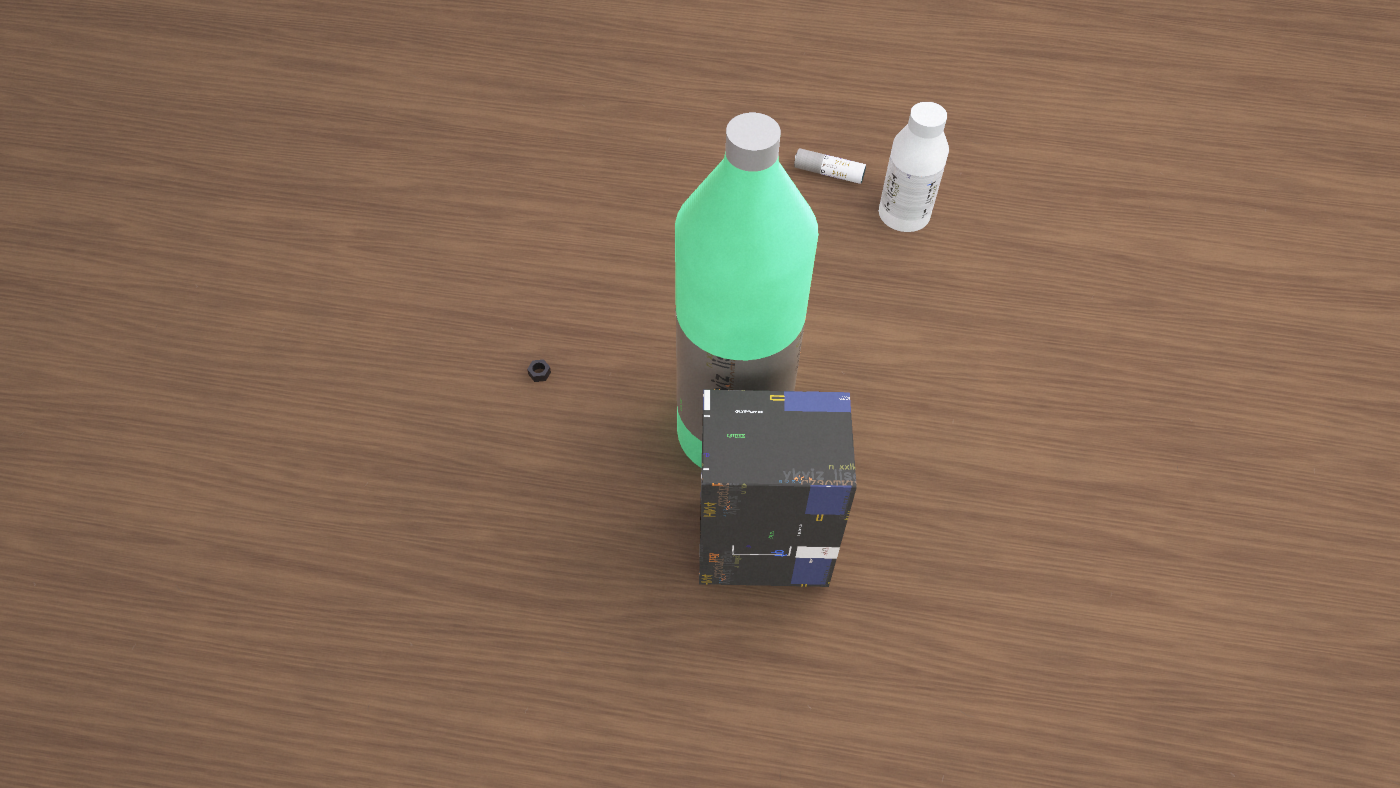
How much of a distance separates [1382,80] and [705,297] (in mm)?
861

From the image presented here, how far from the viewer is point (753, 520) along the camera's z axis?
68.3 cm

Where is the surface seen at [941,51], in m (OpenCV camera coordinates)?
(0.251, -0.356, 1.102)

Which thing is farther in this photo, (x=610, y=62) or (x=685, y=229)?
(x=610, y=62)

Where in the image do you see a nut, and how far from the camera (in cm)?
(536, 366), 87.0 cm

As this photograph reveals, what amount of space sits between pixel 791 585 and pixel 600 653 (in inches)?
5.70

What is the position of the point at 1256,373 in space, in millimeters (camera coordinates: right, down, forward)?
(462, -17, 879)

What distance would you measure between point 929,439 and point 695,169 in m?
0.350

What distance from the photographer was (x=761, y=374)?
707 mm

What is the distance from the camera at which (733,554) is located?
28.57 inches

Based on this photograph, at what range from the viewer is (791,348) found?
2.314 ft

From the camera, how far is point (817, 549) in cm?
71.7

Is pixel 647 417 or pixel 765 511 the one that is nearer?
pixel 765 511

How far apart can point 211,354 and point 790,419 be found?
0.509 metres

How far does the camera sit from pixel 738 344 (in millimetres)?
676

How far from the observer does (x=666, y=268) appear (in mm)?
935

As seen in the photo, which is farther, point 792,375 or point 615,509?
point 615,509

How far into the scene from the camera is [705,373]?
715mm
